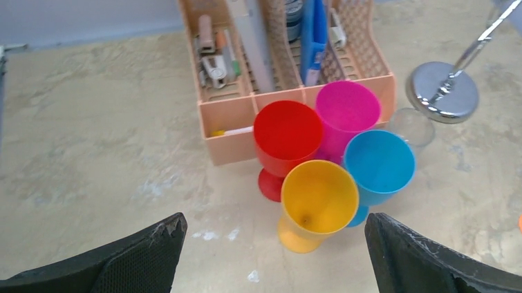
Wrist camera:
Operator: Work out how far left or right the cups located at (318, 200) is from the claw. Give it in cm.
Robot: right 3.5
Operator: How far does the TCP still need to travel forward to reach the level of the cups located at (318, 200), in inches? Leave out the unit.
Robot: 6.0
